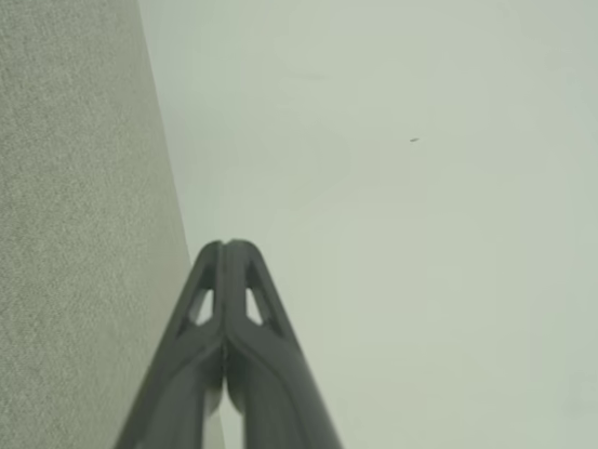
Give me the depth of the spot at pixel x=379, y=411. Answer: approximately 730 millimeters
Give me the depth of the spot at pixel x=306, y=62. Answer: approximately 547 millimeters
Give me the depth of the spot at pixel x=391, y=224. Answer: approximately 609 millimeters
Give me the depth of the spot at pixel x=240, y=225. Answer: approximately 629 millimeters
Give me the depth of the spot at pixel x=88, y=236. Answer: approximately 216 millimeters
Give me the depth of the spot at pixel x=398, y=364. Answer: approximately 693 millimeters
